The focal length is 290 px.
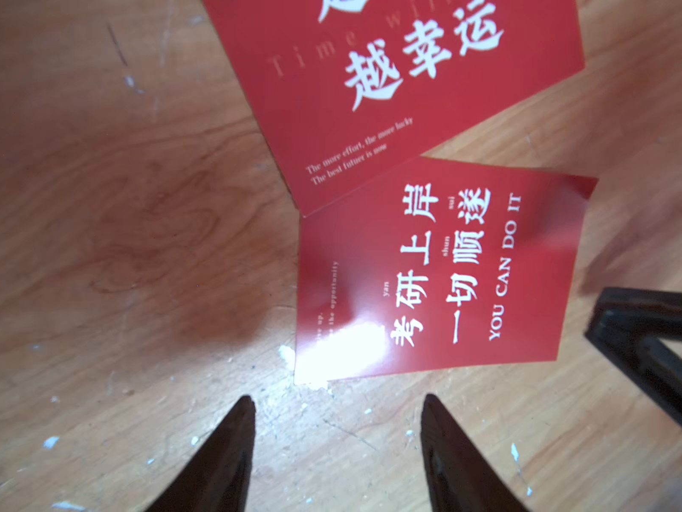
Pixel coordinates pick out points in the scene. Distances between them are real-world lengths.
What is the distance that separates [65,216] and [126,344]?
4.5 centimetres

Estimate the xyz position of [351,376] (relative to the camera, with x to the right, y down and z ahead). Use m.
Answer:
(0.005, 0.051, 0.132)

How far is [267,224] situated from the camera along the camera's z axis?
0.357 feet

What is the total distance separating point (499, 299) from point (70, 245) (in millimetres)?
180

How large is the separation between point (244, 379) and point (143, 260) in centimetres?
5.7

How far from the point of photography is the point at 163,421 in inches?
4.37

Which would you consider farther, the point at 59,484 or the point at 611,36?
the point at 611,36

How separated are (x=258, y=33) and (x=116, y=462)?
0.16 metres

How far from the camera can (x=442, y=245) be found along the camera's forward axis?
0.13m

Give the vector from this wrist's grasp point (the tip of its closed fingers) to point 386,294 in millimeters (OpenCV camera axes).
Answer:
(22, -33, 33)

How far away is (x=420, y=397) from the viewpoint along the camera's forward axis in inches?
5.73

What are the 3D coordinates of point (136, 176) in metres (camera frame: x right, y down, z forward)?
(-0.068, -0.025, 0.094)

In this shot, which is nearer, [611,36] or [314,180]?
[314,180]

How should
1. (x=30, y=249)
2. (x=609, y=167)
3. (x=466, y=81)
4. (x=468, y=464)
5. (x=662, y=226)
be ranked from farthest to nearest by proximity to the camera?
1. (x=662, y=226)
2. (x=609, y=167)
3. (x=466, y=81)
4. (x=30, y=249)
5. (x=468, y=464)

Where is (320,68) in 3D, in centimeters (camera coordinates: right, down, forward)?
(-0.8, -6.4, 10.3)

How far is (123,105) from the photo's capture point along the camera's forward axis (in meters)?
0.09

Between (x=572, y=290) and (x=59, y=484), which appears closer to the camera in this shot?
(x=59, y=484)

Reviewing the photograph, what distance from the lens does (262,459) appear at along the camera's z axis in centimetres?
12.6

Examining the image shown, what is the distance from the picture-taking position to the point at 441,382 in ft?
0.48

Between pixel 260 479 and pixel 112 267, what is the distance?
0.340 feet

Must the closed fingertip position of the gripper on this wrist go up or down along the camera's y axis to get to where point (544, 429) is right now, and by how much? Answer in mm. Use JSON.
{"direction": "down", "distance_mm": 49}

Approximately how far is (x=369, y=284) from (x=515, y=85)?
4.13 inches

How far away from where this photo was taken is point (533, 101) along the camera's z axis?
132 mm

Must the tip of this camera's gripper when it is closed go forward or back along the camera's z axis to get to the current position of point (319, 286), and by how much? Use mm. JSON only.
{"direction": "forward", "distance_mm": 23}

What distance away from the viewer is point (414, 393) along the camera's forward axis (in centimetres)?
14.4

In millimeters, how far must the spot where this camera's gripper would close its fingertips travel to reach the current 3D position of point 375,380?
44

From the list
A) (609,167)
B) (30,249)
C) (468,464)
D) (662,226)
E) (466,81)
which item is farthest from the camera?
(662,226)
